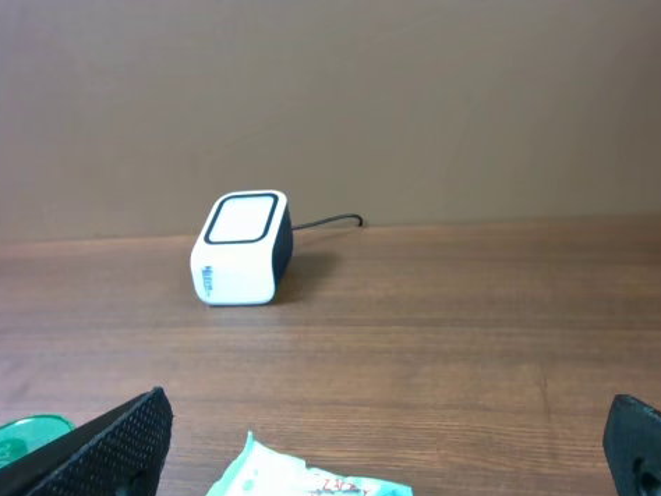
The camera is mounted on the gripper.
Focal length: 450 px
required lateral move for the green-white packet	left
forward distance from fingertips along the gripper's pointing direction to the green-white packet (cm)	10.8
